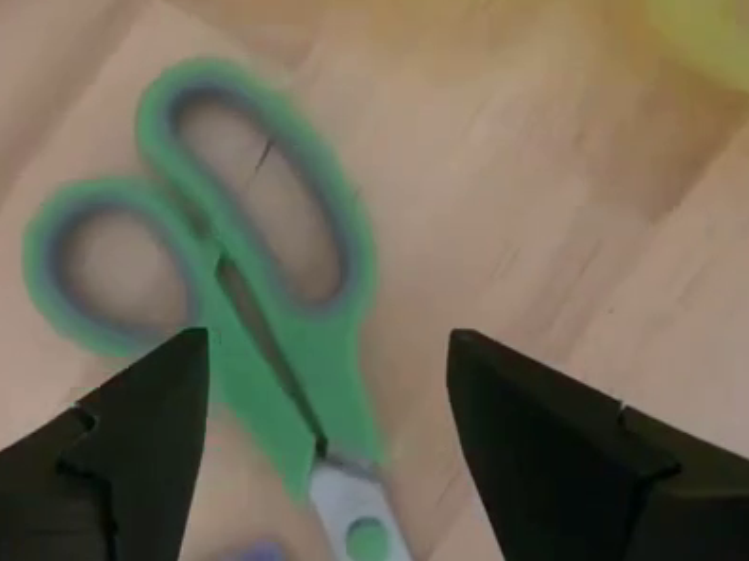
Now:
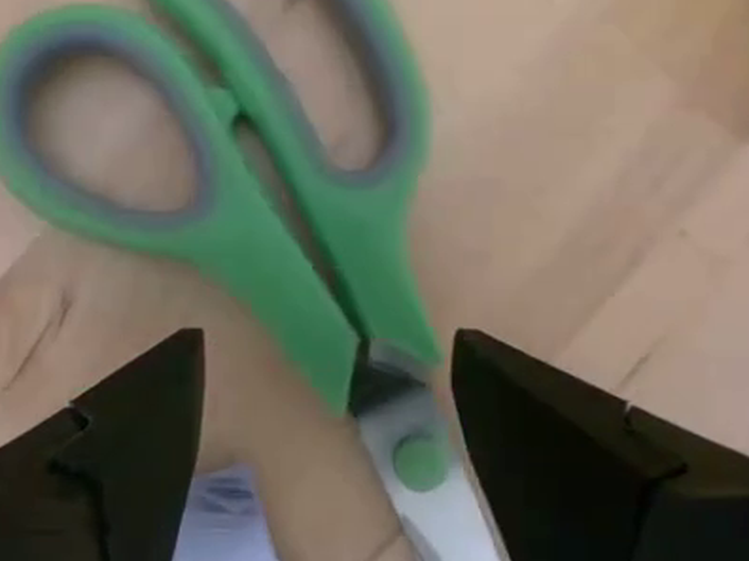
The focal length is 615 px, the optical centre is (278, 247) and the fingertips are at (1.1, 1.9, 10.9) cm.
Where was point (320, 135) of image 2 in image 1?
[288, 272]
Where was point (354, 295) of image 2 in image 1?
[314, 408]
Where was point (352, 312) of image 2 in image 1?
[313, 420]
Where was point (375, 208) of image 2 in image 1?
[335, 333]
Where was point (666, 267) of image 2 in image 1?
[601, 341]
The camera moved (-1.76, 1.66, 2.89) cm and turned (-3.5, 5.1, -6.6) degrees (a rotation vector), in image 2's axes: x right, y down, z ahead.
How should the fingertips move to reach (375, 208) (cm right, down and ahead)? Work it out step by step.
In image 1: (335, 333)
Lens distortion: small
With the camera's turn undone = (335, 333) rotated by (3.5, -5.1, 6.6) degrees = (272, 298)
Disparity in x = 272 - 375 = -103 px
Pixels from centre = 272 - 278 = -6 px
Depth = (focal length * move right - pixels from centre * move ahead) / disparity = (615 * (-1.76) - (-6) * 2.89) / (-103) = (-1082.4 - (-17.34)) / (-103) = -1065.06 / (-103) = 10.3 cm
Right of the camera = (x - centre x) * depth / focal length = (375 - 278) * 10.3 / 615 = 1.6 cm
Down from the camera = (y - centre y) * depth / focal length = (208 - 247) * 10.3 / 615 = -0.7 cm
From the fingertips = (right, down, depth) - fingertips = (1.6, -0.7, 10.3) - (1.1, 1.9, 10.9) = (0.5, -2.6, -0.6) cm
If I closed now, would that point be between the fingertips? no
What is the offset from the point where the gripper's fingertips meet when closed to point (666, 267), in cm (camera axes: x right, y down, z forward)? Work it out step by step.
In image 1: (601, 341)
Lens distortion: small
With the camera's turn undone = (601, 341) rotated by (3.5, -5.1, 6.6) degrees = (522, 332)
Disparity in x = 522 - 666 = -144 px
Pixels from centre = 522 - 278 = 244 px
Depth = (focal length * move right - pixels from centre * move ahead) / disparity = (615 * (-1.76) - 244 * 2.89) / (-144) = (-1082.4 - 705.16) / (-144) = -1787.56 / (-144) = 12.4 cm
Right of the camera = (x - centre x) * depth / focal length = (666 - 278) * 12.4 / 615 = 7.8 cm
Down from the camera = (y - centre y) * depth / focal length = (267 - 247) * 12.4 / 615 = 0.4 cm
From the fingertips = (right, down, depth) - fingertips = (7.8, 0.4, 12.4) - (1.1, 1.9, 10.9) = (6.7, -1.5, 1.5) cm
If I closed now, would that point be between the fingertips? no
